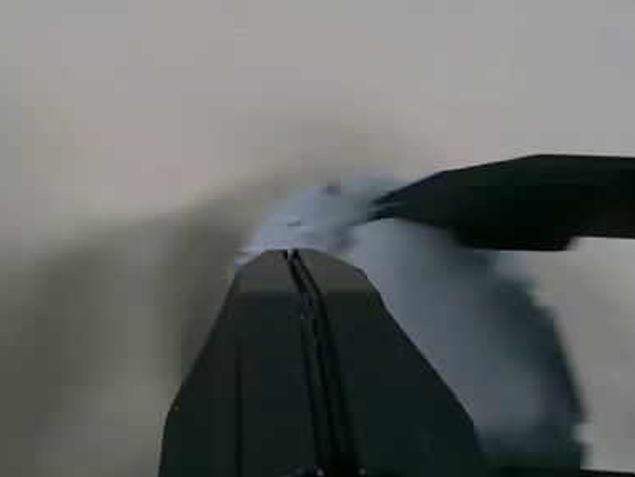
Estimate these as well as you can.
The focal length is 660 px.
Camera distance of point <200, 223> in centimetres?
The camera sees point <200, 223> at a depth of 19.0 centimetres.

What's the camera's distance to point <614, 231> in centimetres?
The camera is separated from point <614, 231> by 17.4 centimetres.

How far from the camera would you say point <167, 369> is in centimetres?
From where the picture was taken, point <167, 369> is about 16.1 centimetres away.

